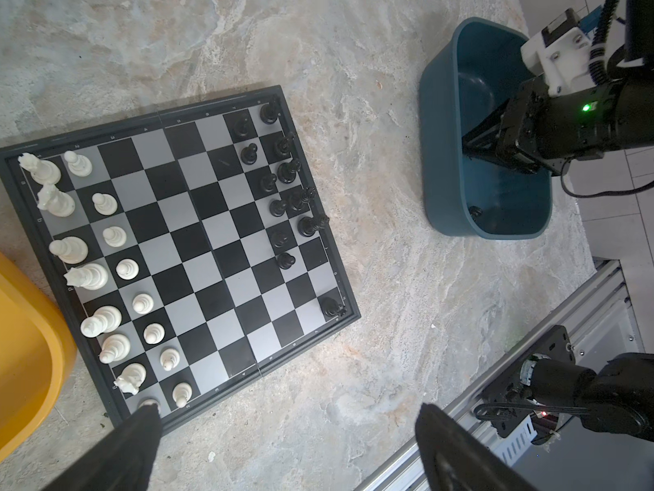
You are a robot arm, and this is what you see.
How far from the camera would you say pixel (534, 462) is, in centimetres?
45.5 centimetres

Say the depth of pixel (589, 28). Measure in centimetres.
33.0 centimetres

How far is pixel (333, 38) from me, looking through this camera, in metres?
0.353 metres

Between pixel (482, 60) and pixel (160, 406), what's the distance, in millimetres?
559 millimetres

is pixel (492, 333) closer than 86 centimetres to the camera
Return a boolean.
true

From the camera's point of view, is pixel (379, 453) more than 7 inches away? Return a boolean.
true

